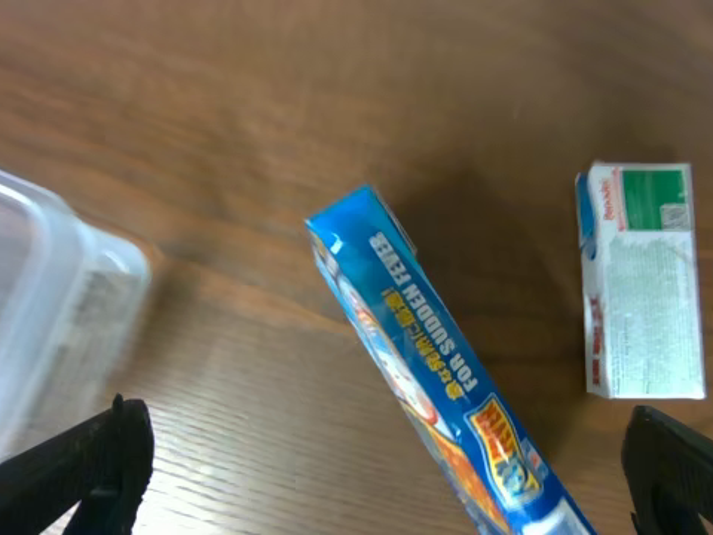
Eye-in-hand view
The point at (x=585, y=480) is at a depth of 249 millimeters.
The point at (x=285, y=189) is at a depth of 268 millimeters.
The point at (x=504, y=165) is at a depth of 268 millimeters.
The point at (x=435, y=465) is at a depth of 252 millimeters.
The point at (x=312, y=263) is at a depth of 264 millimeters.
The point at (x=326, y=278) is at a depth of 249 millimeters.
